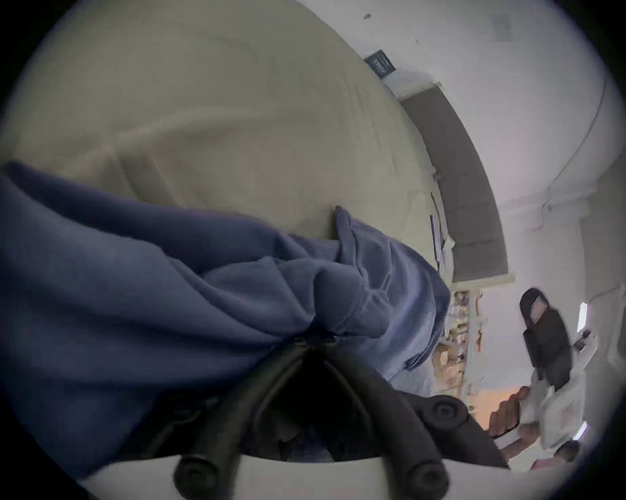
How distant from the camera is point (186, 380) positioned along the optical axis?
53 millimetres

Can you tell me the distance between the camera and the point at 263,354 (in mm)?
77

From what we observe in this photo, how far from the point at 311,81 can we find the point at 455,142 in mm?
974

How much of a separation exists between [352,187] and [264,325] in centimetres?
14.2

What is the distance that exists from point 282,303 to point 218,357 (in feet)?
0.118

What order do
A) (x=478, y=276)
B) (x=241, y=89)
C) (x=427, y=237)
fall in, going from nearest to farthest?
(x=241, y=89) < (x=427, y=237) < (x=478, y=276)

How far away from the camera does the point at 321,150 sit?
14.1 cm

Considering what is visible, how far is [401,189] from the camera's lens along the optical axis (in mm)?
310

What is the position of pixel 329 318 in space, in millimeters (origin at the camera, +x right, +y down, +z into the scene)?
(8, 34, 91)

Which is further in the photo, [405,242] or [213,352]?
[405,242]

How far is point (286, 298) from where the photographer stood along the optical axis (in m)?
0.081

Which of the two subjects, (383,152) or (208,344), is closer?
(208,344)

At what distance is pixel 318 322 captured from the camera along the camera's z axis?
9.2 cm

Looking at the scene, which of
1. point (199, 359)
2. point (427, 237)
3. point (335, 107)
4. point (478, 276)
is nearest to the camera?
point (199, 359)

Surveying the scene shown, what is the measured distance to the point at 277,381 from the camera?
0.063 meters

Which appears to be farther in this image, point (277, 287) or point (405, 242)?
point (405, 242)

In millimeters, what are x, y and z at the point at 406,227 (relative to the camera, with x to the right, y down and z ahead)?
(156, -37, 294)

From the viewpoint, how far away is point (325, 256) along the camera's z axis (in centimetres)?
11.5

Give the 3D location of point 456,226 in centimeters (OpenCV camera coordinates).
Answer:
(64.9, -10.5, 71.1)

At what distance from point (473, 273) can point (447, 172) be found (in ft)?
1.618

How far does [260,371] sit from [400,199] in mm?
312

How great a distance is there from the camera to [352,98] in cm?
23.0

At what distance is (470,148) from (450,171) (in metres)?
0.183
